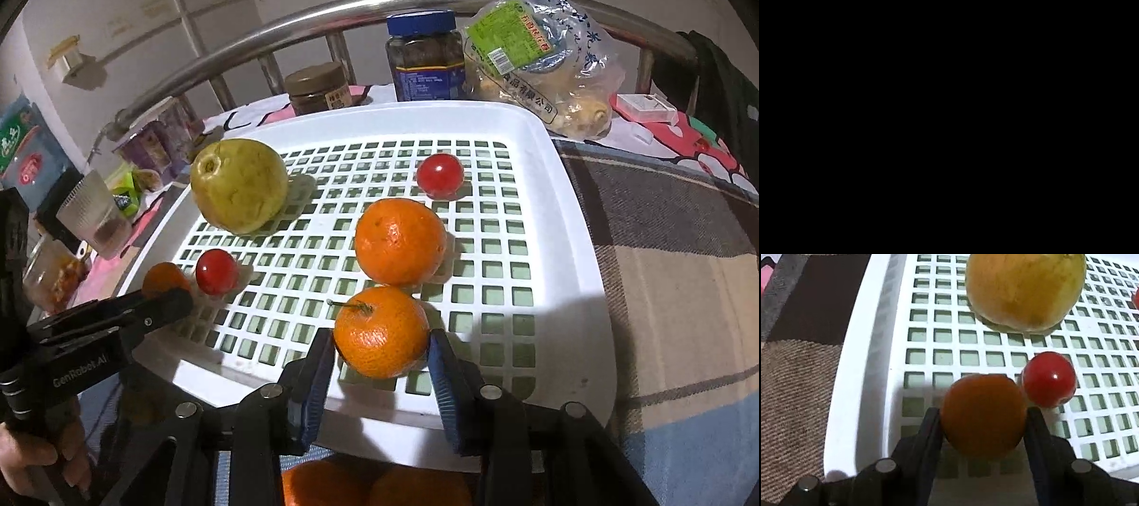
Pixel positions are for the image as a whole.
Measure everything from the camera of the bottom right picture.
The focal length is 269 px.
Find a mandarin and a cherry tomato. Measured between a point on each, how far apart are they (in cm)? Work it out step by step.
Mandarin: pixel (983, 416), depth ≈ 10.0 cm
Cherry tomato: pixel (1048, 380), depth ≈ 12.8 cm
Offset in the image plane ≈ 3.3 cm
Depth offset = 12.8 - 10.0 = 2.8 cm
Straight-line distance = √(offset in the image plane² + depth offset²) = √(3.3² + 2.8²) = 4.3 cm
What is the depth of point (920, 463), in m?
0.080
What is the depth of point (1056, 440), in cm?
9.3
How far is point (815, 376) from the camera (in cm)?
13.4
